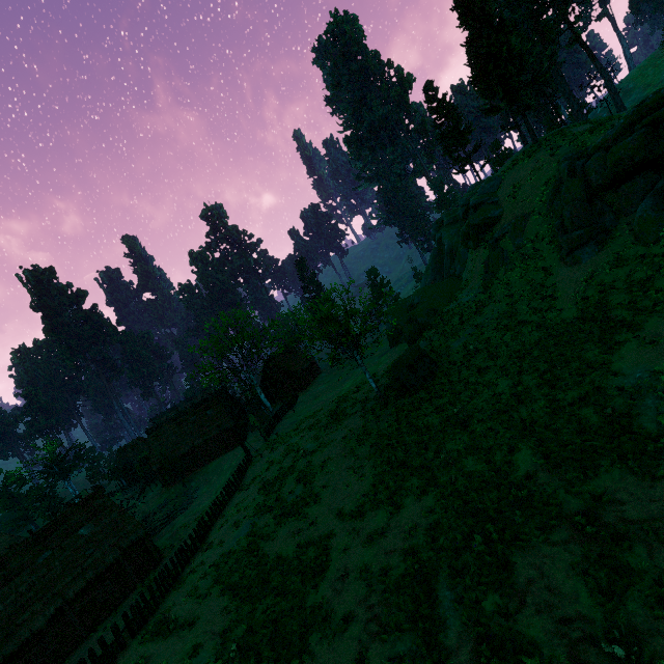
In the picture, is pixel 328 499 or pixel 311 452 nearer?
pixel 328 499

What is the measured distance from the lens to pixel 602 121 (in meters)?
23.9

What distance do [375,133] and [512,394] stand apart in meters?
77.8

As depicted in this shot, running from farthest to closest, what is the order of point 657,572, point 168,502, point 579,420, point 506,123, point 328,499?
point 506,123 > point 168,502 > point 328,499 > point 579,420 > point 657,572

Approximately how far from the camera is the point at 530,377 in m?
16.7

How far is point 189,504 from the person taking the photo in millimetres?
37906

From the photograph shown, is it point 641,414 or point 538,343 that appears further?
point 538,343

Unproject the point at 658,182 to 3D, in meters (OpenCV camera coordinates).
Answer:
(17.52, -8.05, 17.83)

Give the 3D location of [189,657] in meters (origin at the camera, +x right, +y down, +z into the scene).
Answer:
(-6.07, 13.84, 14.12)

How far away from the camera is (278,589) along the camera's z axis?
626 inches

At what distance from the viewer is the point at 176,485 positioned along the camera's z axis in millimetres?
44656

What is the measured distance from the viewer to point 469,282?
33125 mm

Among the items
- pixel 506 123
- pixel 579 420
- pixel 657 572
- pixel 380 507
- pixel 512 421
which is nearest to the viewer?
pixel 657 572

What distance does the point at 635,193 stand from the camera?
61.2 ft

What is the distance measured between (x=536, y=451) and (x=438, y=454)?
17.0 feet

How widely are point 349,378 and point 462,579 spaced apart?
3850 centimetres

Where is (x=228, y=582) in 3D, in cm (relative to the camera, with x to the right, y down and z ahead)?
(-559, 1356, 1797)

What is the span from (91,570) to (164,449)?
18.6 metres

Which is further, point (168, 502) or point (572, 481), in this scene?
point (168, 502)

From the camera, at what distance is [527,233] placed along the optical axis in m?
25.3

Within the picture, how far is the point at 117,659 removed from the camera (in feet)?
51.2

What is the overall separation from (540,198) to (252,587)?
31.3 meters

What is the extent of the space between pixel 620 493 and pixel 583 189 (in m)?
19.6
